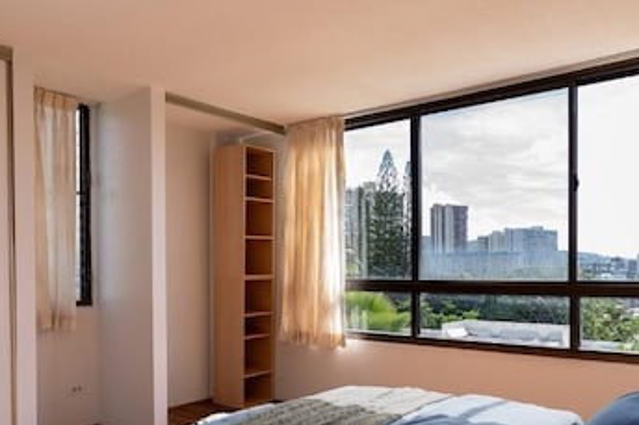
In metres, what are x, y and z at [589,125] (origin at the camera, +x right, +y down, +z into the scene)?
(1.67, -0.53, 3.63)

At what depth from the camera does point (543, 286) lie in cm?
370

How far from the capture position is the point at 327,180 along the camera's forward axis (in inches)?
187

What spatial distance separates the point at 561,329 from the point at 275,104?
2595 millimetres

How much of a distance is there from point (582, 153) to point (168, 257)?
3267mm

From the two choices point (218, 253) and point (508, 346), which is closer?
point (508, 346)

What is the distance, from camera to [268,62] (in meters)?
3.58

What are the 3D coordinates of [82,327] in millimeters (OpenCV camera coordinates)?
(-1775, 872, 4295)

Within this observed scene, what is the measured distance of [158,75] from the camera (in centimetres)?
384

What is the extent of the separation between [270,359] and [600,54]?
3478 mm

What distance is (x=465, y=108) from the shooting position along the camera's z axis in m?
4.24

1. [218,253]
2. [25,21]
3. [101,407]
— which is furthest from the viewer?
[218,253]

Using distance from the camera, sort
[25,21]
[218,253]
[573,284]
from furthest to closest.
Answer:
[218,253]
[573,284]
[25,21]

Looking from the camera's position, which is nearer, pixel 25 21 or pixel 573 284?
pixel 25 21

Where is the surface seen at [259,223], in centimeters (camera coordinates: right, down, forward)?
(-54, 12, 526)

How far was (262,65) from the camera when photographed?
12.0 feet

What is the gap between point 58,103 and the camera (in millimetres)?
4240

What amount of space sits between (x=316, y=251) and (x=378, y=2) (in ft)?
7.72

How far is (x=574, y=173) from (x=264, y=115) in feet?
7.99

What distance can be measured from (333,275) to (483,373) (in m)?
1.43

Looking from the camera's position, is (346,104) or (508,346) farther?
(346,104)

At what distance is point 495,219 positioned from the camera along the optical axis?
4.02 metres

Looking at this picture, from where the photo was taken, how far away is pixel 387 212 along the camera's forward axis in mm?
4632
